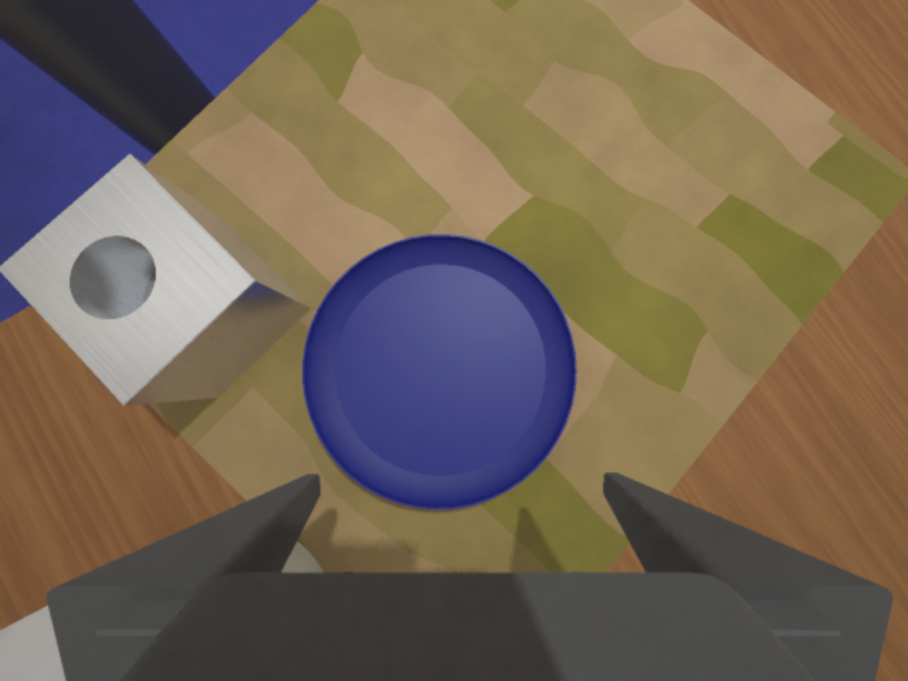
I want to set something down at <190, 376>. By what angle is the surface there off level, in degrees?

90

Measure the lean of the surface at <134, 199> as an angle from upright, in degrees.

90

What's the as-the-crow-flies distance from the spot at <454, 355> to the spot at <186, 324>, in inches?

5

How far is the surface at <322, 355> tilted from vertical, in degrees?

53

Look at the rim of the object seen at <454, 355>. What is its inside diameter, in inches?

6

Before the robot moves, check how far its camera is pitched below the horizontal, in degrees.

84

